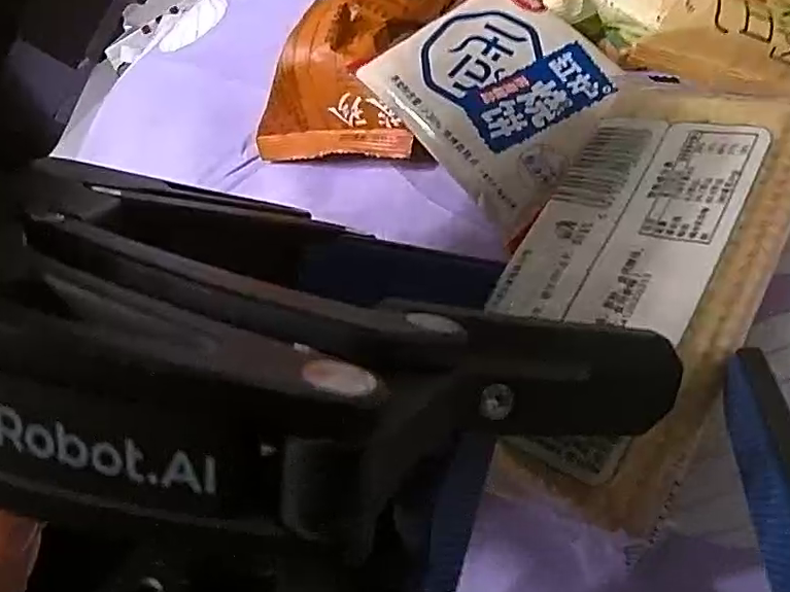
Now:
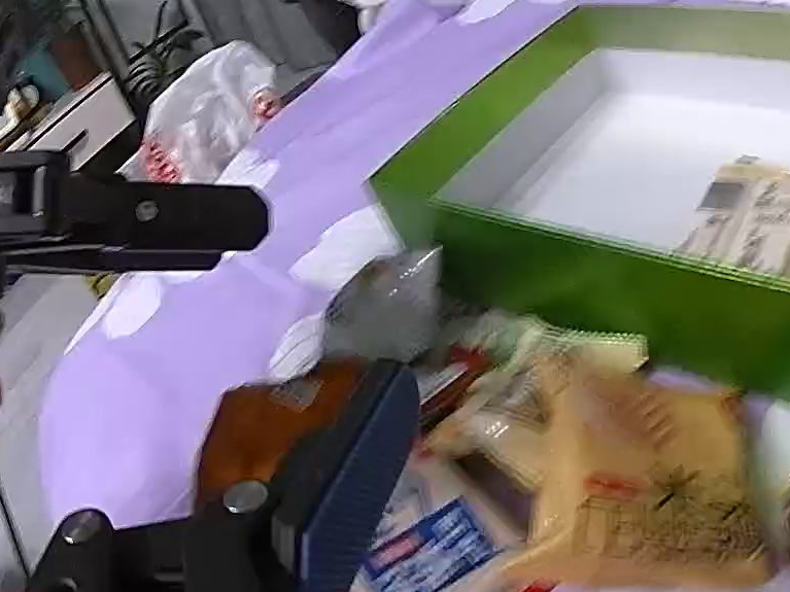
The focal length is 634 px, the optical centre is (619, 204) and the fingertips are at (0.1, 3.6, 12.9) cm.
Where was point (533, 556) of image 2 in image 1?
[669, 31]
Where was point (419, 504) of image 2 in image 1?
[531, 50]
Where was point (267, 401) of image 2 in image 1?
out of view
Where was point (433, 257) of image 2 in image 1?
out of view
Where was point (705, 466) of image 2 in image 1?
out of view
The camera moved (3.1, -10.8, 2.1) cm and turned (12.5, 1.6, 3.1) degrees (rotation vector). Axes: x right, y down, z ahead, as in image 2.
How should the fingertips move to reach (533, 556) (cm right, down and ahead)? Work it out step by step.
Same point in image 1: (669, 31)
Lens distortion: too large to triangulate
Depth by eye: about 15.6 cm
Right of the camera: about -2.4 cm
Down from the camera: about 9.8 cm
From the fingertips = (right, down, depth) - fingertips = (-2.4, 9.8, 15.6) - (0.1, 3.6, 12.9) = (-2.5, 6.2, 2.7) cm
Between the fingers? no
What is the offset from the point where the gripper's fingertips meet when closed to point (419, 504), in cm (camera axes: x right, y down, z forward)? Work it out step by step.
Same point in image 1: (531, 50)
Lens distortion: too large to triangulate
Depth by eye: about 19.2 cm
Right of the camera: about -6.9 cm
Down from the camera: about 10.3 cm
From the fingertips = (right, down, depth) - fingertips = (-6.9, 10.3, 19.2) - (0.1, 3.6, 12.9) = (-7.0, 6.7, 6.3) cm
Between the fingers? no
